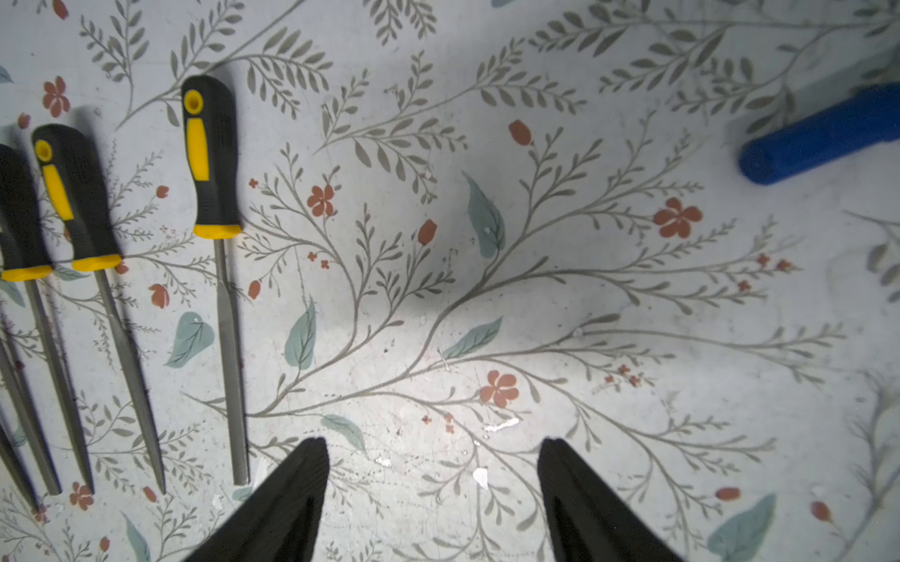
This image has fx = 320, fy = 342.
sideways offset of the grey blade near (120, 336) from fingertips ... 16.2 centimeters left.
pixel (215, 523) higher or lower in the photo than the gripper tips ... Lower.
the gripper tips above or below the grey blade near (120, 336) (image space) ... Below.
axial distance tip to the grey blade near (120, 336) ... 6.6 centimeters.
